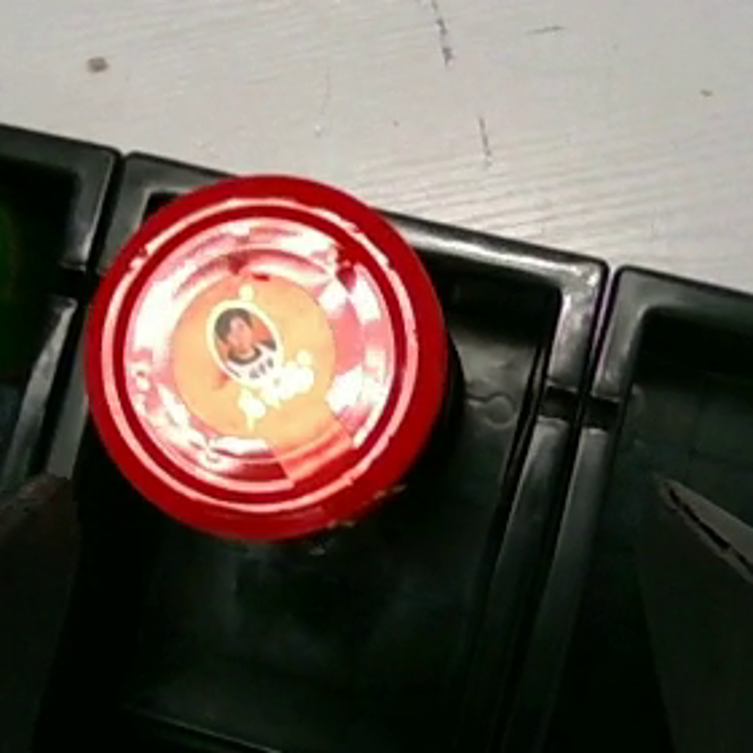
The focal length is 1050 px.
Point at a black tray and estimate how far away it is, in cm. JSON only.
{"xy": [277, 714], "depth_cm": 31.7}
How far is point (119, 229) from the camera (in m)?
0.252
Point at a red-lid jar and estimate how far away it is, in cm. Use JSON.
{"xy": [266, 347], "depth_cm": 18.7}
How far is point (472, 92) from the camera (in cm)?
32.7
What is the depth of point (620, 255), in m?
0.319
